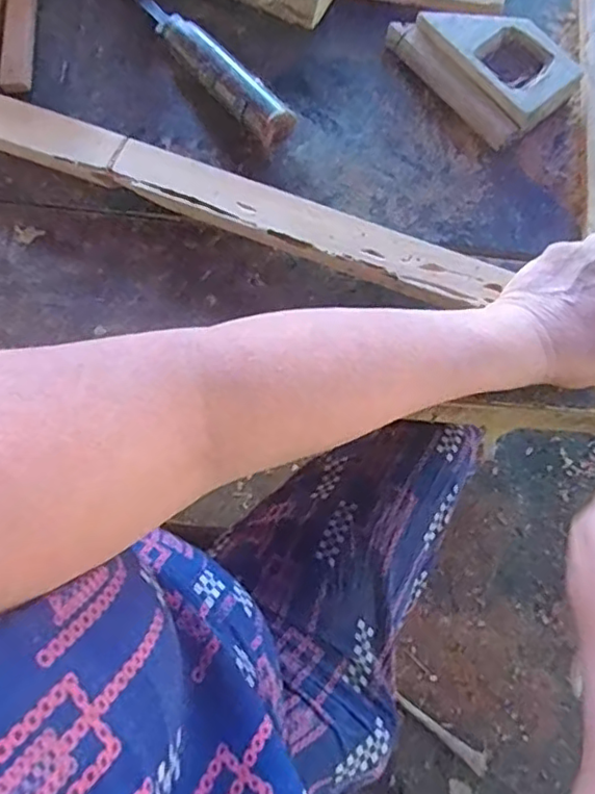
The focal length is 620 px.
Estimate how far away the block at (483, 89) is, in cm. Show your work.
Opposite edges: (421, 12), (537, 125)
Physical size ≈ 11.8 cm
Size in the image = √((537 - 421)² + (125 - 12)²) = 162 px
Depth = focal length · physical size / size in the image = 620 · 11.8 / 162 = 45.2 cm
